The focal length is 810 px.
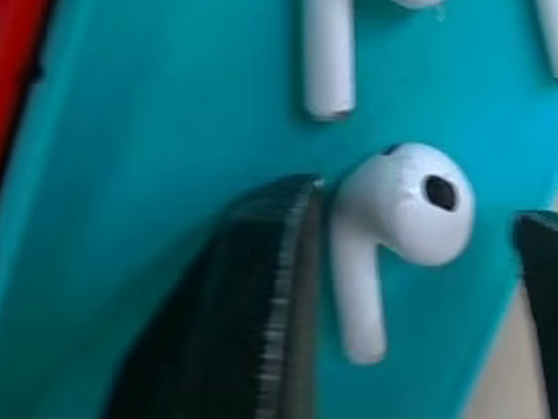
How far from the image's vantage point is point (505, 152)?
113mm

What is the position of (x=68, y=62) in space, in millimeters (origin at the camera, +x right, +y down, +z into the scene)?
(-20, -14, 80)

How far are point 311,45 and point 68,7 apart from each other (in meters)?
0.03

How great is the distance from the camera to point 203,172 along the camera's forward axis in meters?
0.10

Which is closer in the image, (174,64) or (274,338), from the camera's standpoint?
(274,338)

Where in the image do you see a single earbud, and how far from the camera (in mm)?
[407, 221], 98 mm

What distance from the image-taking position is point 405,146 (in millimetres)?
103

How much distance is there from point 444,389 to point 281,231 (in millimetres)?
50

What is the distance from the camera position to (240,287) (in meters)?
0.07

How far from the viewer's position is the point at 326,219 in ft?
0.35

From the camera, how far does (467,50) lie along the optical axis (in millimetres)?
105

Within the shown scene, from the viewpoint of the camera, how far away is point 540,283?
94 millimetres

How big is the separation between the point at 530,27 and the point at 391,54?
22mm

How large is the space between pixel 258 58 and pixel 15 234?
34 mm

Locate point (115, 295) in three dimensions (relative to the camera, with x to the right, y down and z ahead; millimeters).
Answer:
(-18, 10, 96)

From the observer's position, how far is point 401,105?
0.343 feet

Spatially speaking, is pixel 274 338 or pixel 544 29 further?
pixel 544 29
